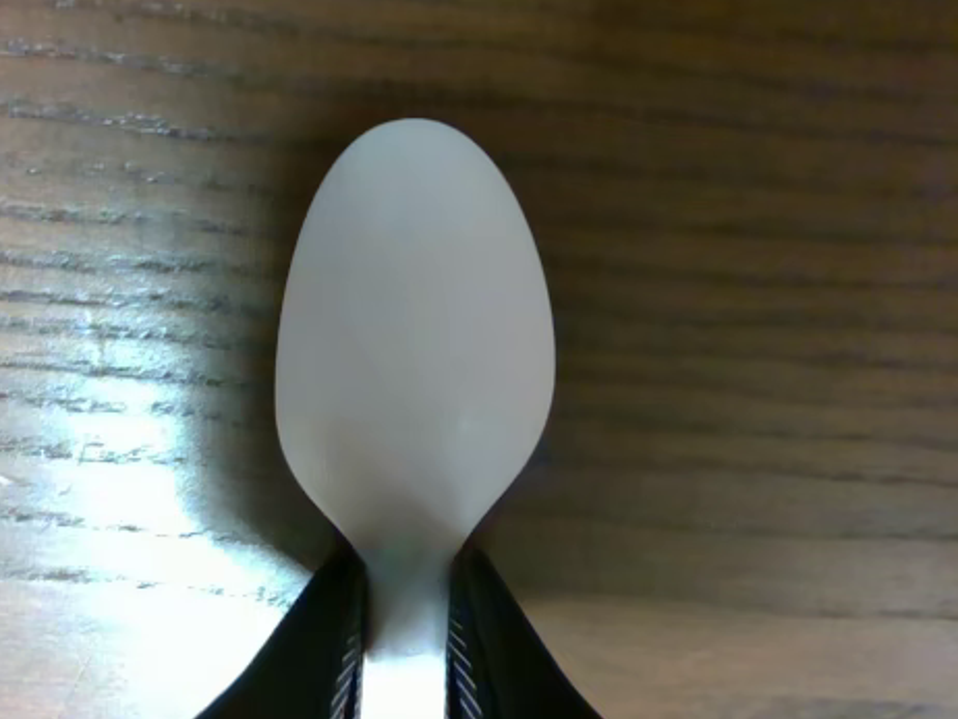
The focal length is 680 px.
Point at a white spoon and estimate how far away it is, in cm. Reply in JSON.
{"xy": [417, 324], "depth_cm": 8.0}
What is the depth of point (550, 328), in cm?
8.1
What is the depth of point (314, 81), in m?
0.075
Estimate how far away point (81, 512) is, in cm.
9.3
